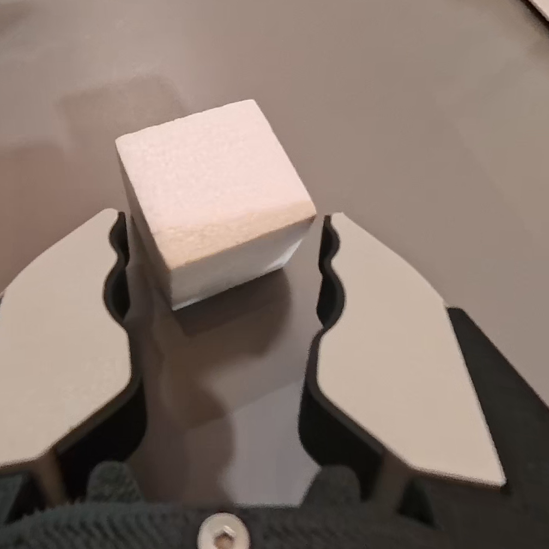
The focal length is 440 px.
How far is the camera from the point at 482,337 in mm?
91

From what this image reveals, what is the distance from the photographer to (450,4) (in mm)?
248

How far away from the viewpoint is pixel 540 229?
20.9 cm

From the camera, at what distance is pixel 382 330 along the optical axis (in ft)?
0.30

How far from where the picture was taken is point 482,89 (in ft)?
0.76

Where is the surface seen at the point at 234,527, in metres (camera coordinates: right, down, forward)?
(-0.005, 0.030, 0.055)

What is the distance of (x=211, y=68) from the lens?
0.670 ft

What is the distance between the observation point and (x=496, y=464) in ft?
0.23

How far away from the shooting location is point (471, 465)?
0.07 meters

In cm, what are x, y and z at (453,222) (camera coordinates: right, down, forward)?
(7.7, -2.5, 20.2)

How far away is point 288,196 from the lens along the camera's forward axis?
133 mm

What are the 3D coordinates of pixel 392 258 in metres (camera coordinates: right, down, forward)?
(0.028, -0.005, 0.111)
